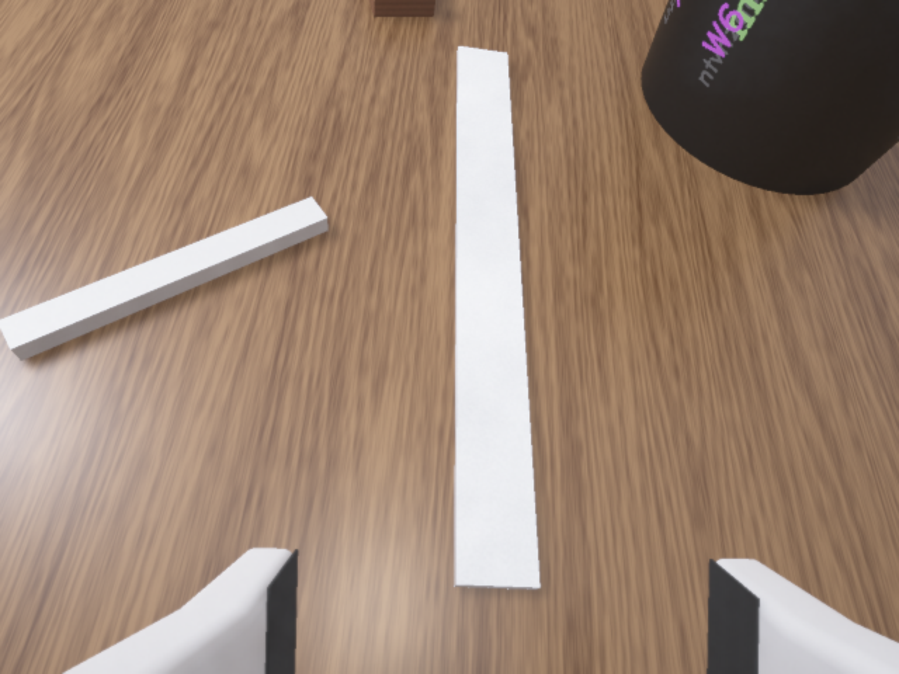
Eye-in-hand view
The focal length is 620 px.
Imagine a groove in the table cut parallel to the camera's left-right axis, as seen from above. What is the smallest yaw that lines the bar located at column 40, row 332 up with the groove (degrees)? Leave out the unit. 36
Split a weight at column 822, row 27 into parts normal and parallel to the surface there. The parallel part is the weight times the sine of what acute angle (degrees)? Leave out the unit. 89
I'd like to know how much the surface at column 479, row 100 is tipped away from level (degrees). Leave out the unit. 0
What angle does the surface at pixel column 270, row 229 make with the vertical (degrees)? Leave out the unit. 90
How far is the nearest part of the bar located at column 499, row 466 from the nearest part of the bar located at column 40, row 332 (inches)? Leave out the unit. 1.6
